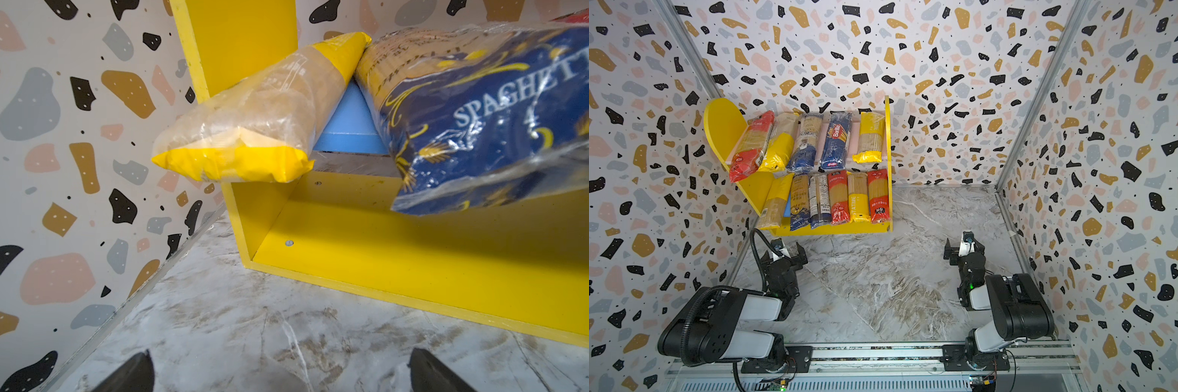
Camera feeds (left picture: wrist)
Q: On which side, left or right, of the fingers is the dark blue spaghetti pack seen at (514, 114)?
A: Right.
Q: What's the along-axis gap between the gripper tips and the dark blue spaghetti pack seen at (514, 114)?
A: 17 mm.
